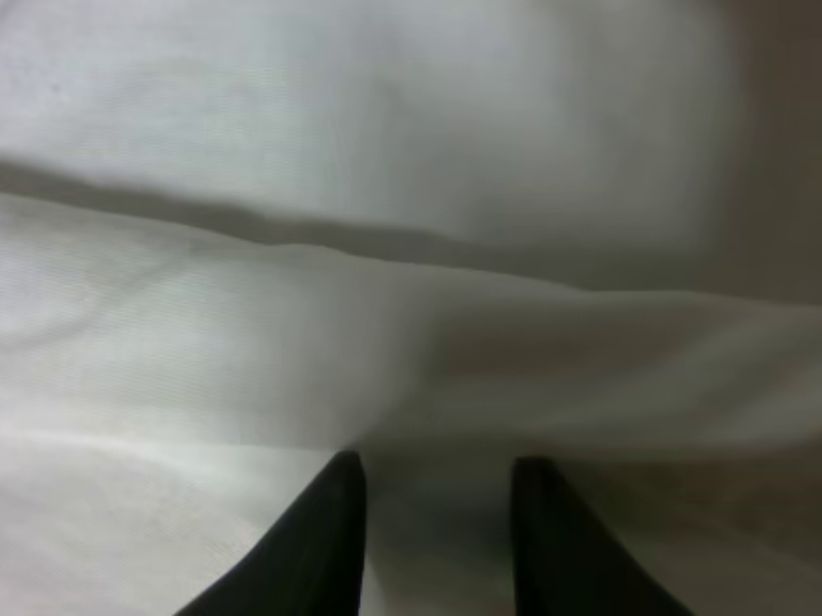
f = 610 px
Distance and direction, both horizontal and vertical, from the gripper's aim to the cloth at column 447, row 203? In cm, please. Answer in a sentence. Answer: Go 0.1 cm to the right and 4.0 cm up.
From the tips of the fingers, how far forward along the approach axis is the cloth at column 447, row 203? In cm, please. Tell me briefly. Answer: 2.4 cm forward.
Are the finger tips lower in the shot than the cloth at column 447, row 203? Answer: Yes.
